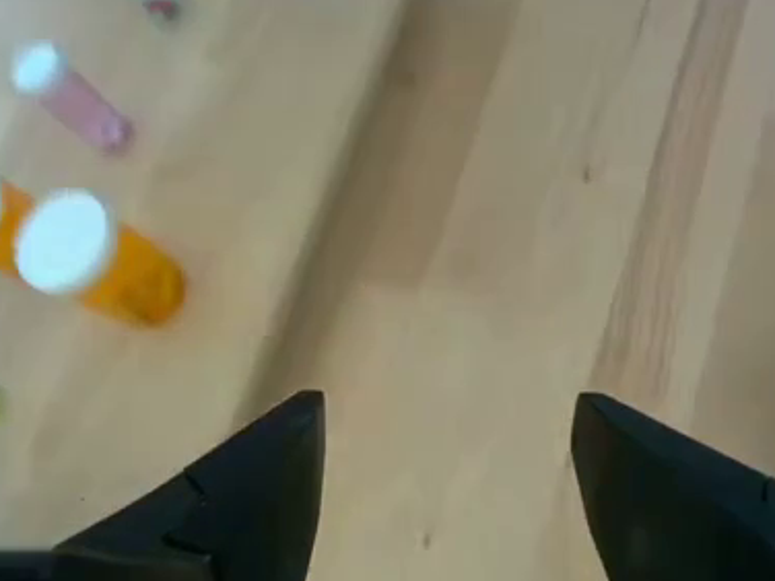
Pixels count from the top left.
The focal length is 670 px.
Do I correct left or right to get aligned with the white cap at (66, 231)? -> left
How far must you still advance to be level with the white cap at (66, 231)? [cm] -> 17.6
